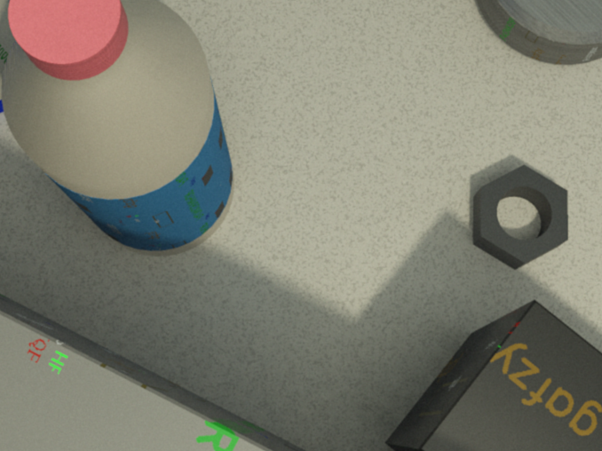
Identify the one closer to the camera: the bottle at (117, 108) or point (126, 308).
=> the bottle at (117, 108)
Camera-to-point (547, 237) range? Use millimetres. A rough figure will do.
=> 434 millimetres
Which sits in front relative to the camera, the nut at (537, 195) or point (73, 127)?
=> point (73, 127)
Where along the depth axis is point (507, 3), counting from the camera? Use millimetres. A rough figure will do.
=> 443 millimetres
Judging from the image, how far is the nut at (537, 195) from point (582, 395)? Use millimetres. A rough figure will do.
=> 143 millimetres
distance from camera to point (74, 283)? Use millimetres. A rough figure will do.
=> 450 millimetres
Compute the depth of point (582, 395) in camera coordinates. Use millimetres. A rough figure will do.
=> 320 millimetres
